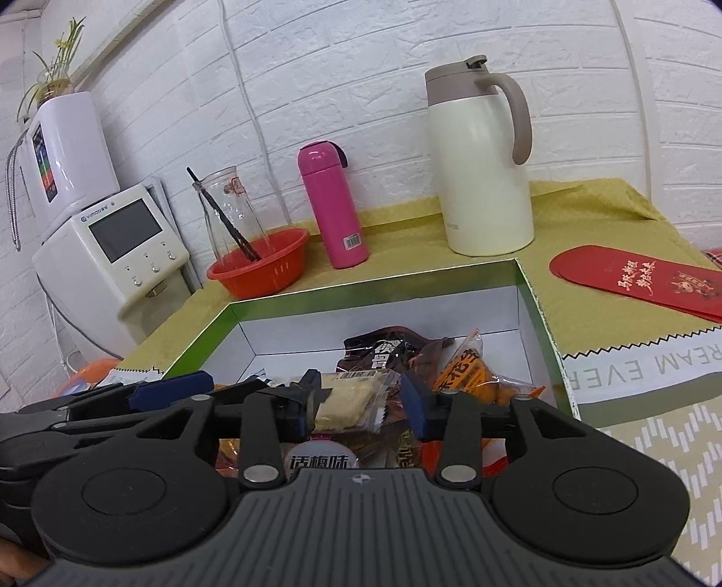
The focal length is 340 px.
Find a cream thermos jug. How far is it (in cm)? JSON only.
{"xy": [479, 145], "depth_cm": 36.5}
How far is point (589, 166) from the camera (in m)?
0.423
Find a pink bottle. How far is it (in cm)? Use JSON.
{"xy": [321, 161], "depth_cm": 46.3}
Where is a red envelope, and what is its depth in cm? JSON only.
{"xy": [632, 280], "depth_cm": 26.6}
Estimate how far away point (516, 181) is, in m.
0.380
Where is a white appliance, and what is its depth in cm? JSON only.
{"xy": [108, 267], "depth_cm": 50.8}
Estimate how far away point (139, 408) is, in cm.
15.3
